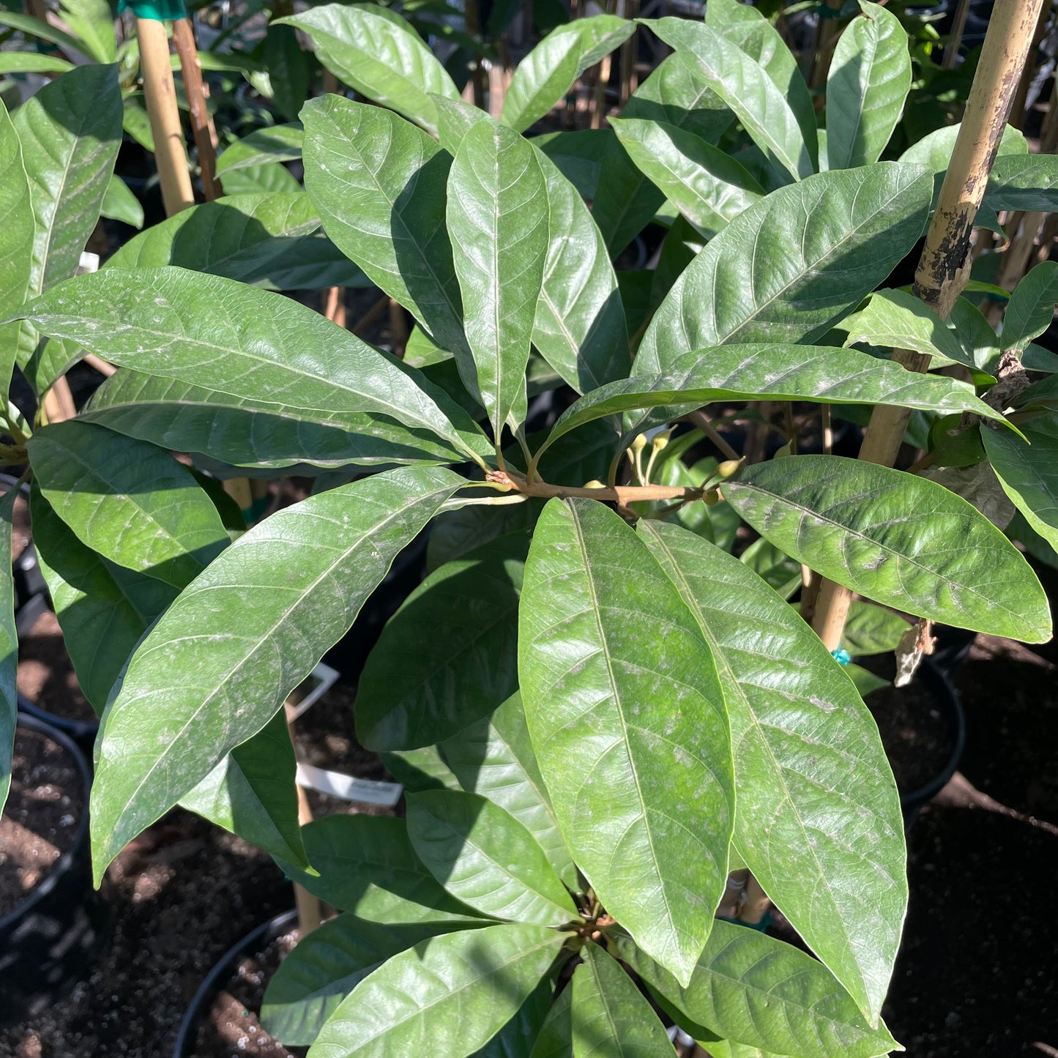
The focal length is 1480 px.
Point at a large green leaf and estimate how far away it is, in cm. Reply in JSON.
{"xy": [799, 769], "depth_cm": 52.2}
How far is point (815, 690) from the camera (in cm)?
52.9
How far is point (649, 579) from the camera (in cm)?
52.8
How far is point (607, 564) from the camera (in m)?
0.537
